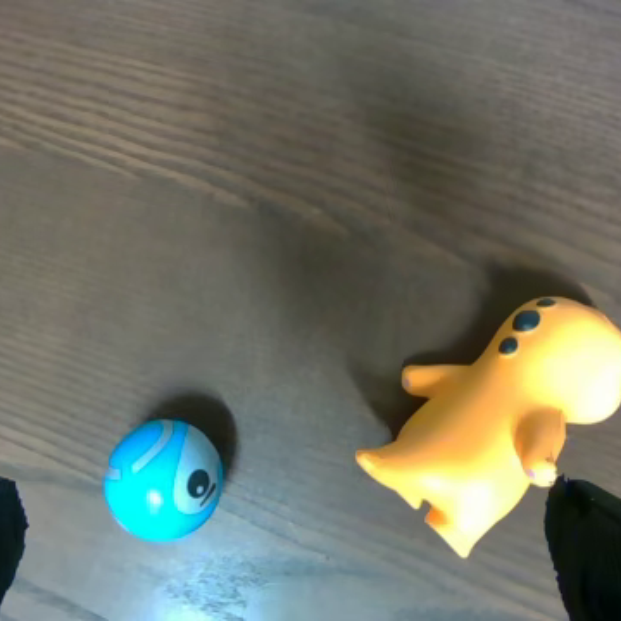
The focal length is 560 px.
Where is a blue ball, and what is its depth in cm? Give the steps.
Pixel: (164, 478)
Opposite edges: (163, 420), (163, 540)
Size in pixels = 540 - 420 = 120 px
Actual size ≈ 5.7 cm
Distance from the camera = focal length · actual size / size in pixels = 560 · 5.7 / 120 = 26.6 cm
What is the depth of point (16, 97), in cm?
36.8
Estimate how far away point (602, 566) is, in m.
0.080
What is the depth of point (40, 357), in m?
0.334
